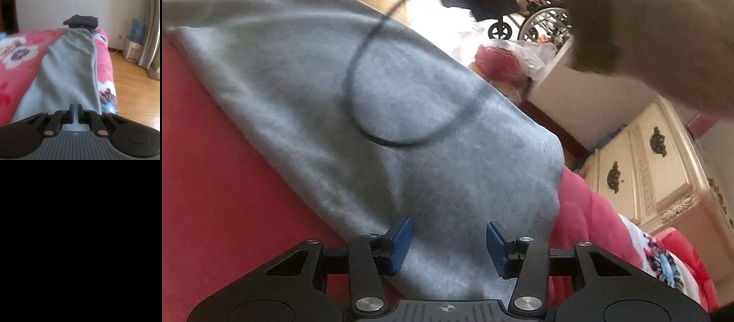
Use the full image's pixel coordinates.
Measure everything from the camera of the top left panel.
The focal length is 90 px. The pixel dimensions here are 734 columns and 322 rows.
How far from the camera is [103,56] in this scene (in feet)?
1.51

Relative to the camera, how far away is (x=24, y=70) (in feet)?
1.17

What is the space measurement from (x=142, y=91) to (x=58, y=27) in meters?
1.75

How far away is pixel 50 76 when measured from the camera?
0.28m

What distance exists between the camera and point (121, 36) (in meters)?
1.42

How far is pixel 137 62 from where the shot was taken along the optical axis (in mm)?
1393

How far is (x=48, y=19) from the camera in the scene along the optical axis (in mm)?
1431

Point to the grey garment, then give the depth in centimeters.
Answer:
(67,69), 31.8 centimeters

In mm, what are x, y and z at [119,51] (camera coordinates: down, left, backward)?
(-557, -776, -1626)

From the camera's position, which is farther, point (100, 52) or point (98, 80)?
point (100, 52)

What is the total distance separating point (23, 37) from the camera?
0.68m

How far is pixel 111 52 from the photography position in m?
1.61

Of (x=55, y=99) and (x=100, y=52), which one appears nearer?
(x=55, y=99)

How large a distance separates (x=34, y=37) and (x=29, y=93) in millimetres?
648

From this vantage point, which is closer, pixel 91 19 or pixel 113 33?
pixel 91 19

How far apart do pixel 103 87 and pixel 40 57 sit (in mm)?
339

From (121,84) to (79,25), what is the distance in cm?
78.9

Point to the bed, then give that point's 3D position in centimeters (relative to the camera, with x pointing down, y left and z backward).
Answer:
[0,78], at (-1.0, 36.8, -30.9)

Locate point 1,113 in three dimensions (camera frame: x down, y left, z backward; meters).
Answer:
(0.109, 0.260, -0.206)
